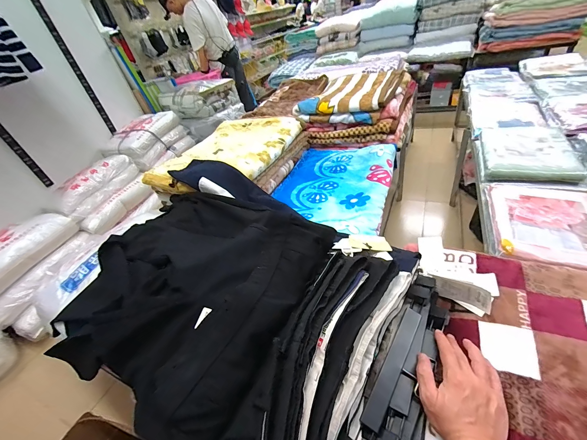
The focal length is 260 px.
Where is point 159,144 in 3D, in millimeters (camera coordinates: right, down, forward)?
(-1115, -626, 2160)

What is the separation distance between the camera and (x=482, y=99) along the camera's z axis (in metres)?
1.597

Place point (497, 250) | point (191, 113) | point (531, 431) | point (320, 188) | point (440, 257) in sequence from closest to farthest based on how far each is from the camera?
point (531, 431) < point (440, 257) < point (497, 250) < point (320, 188) < point (191, 113)

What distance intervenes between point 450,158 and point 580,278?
6.656 feet

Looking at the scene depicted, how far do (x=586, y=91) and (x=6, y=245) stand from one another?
135.11 inches

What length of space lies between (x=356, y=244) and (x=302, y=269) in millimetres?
142

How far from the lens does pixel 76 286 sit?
1.023 m

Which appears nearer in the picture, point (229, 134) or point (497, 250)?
point (497, 250)

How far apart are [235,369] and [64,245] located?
188.0 centimetres

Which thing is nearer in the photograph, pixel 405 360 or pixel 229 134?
pixel 405 360

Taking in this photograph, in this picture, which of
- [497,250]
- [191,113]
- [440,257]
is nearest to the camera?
[440,257]

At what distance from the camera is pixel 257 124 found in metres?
1.436

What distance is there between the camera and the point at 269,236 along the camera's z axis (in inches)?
23.75

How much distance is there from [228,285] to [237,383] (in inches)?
7.00

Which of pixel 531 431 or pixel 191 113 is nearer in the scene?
pixel 531 431

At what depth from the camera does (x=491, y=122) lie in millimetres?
1404

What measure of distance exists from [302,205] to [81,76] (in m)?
2.312

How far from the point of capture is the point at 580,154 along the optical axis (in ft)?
3.341

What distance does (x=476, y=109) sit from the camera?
1514 mm

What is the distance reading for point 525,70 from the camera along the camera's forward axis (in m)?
1.863

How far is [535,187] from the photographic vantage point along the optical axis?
3.002 ft

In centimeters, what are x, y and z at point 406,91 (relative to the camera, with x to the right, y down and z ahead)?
(69.4, -78.7, 159.1)

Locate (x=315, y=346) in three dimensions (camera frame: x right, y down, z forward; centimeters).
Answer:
(3.6, 20.1, 41.3)
